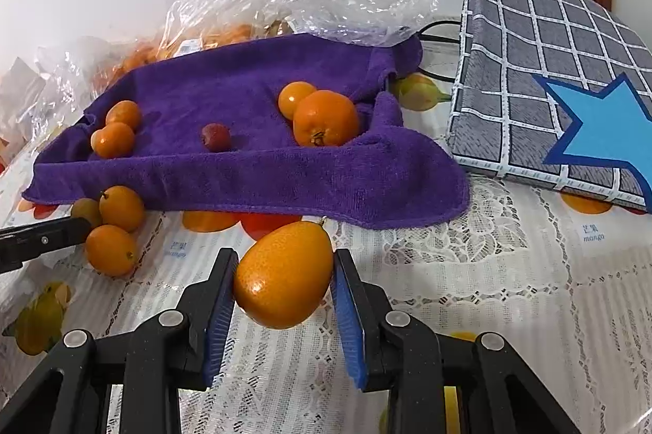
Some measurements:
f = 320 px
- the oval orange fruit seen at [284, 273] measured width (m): 0.031
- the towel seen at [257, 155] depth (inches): 6.9
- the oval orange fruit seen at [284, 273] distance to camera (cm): 10.0
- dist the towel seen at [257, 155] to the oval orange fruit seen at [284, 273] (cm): 8.7
